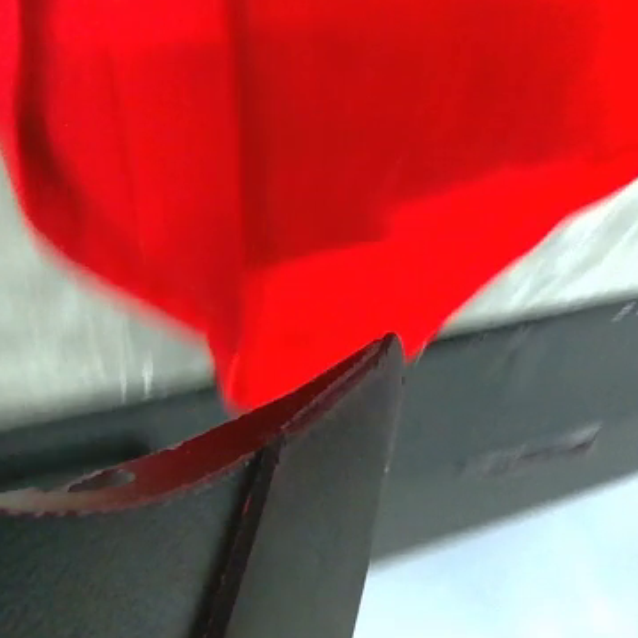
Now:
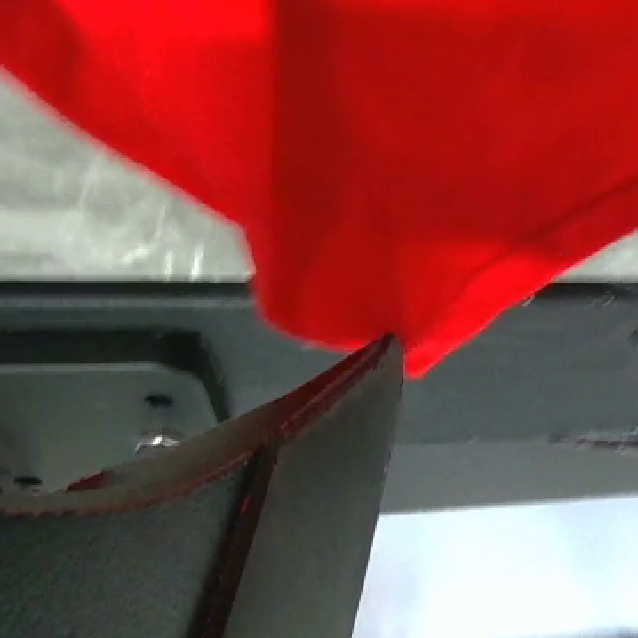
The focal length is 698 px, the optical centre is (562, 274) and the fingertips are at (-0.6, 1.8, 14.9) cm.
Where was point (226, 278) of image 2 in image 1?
[173, 389]
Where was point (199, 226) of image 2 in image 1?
[150, 339]
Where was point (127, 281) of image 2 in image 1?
[84, 406]
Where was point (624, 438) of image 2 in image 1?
[516, 456]
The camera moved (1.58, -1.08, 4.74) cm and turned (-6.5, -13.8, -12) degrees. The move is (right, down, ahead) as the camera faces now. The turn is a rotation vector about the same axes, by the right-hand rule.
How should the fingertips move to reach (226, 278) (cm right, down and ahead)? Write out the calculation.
Same point in image 1: (173, 389)
Lens distortion: small
Without the rotation = (173, 389) rotated by (6.5, 13.8, 12) degrees = (366, 244)
Disparity in x = 366 - 226 = 140 px
Pixels from centre = 366 - 562 = -196 px
Depth = (focal length * move right - pixels from centre * move ahead) / disparity = (698 * 1.58 - (-196) * 4.74) / 140 = (1102.84 - (-929.04)) / 140 = 2031.88 / 140 = 14.5 cm
Right of the camera = (x - centre x) * depth / focal length = (226 - 562) * 14.5 / 698 = -7.0 cm
Down from the camera = (y - centre y) * depth / focal length = (278 - 274) * 14.5 / 698 = 0.1 cm
From the fingertips = (right, down, depth) - fingertips = (-7.0, 0.1, 14.5) - (-0.6, 1.8, 14.9) = (-6.4, -1.7, -0.4) cm
Would closing now pinch that exact spot? no
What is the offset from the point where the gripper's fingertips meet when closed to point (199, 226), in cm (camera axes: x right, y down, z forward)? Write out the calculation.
Same point in image 1: (150, 339)
Lens distortion: small
Without the rotation = (150, 339) rotated by (6.5, 13.8, 12) degrees = (354, 195)
Disparity in x = 354 - 199 = 155 px
Pixels from centre = 354 - 562 = -208 px
Depth = (focal length * move right - pixels from centre * move ahead) / disparity = (698 * 1.58 - (-208) * 4.74) / 155 = (1102.84 - (-985.92)) / 155 = 2088.76 / 155 = 13.5 cm
Right of the camera = (x - centre x) * depth / focal length = (199 - 562) * 13.5 / 698 = -7.0 cm
Down from the camera = (y - centre y) * depth / focal length = (226 - 274) * 13.5 / 698 = -0.9 cm
From the fingertips = (right, down, depth) - fingertips = (-7.0, -0.9, 13.5) - (-0.6, 1.8, 14.9) = (-6.4, -2.7, -1.4) cm
Would closing now pinch that exact spot? no
